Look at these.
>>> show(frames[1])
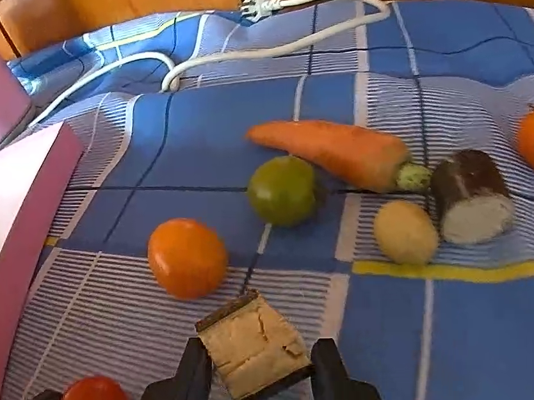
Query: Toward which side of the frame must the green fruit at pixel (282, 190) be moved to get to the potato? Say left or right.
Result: right
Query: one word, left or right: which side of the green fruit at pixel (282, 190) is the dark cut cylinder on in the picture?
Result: right
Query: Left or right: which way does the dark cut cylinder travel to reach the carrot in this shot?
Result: left
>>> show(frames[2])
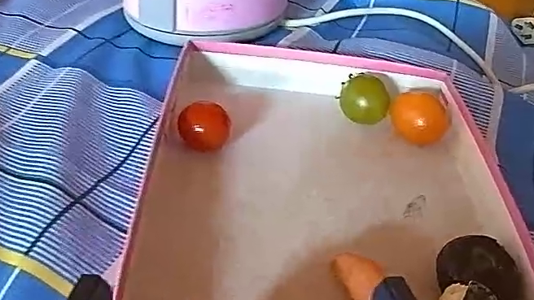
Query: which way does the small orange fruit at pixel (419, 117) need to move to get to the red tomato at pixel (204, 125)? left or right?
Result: left
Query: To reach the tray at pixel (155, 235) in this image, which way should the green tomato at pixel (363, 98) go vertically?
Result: down
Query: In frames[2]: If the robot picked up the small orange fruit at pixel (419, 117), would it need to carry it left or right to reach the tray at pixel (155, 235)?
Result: left
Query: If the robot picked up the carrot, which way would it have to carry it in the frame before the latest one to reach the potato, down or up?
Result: down
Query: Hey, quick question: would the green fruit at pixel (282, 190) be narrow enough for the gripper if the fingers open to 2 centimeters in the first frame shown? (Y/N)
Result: N
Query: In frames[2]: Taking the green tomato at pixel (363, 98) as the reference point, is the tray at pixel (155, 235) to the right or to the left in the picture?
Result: left
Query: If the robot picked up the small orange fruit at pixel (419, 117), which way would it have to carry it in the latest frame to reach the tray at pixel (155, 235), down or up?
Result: down
